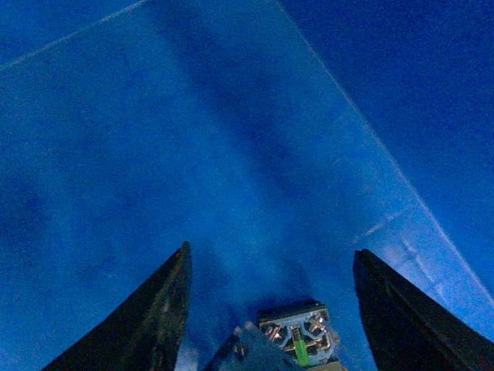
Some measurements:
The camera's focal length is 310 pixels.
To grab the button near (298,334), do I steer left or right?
right
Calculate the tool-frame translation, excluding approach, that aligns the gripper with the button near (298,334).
1.7 cm to the right, 6.3 cm down
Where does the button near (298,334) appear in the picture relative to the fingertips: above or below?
below
